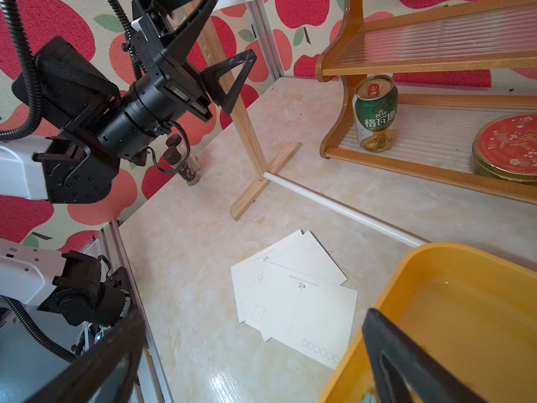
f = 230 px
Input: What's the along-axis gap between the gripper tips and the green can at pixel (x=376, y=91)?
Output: It's 32.0 centimeters.
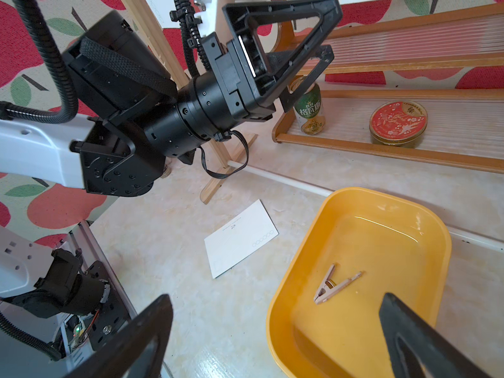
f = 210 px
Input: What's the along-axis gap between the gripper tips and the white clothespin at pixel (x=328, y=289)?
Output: It's 15.5 centimeters.
